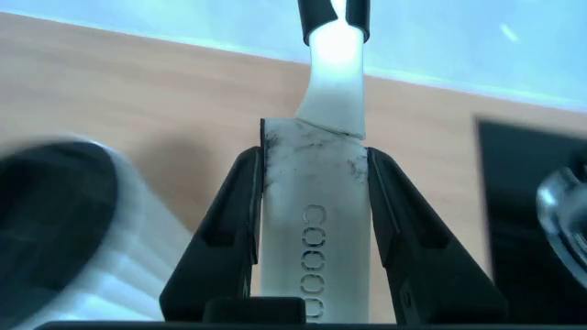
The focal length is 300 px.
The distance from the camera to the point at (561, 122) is 53 cm.
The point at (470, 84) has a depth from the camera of 56 cm.
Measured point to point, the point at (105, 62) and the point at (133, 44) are 8 cm apart.
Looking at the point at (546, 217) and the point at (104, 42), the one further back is the point at (104, 42).
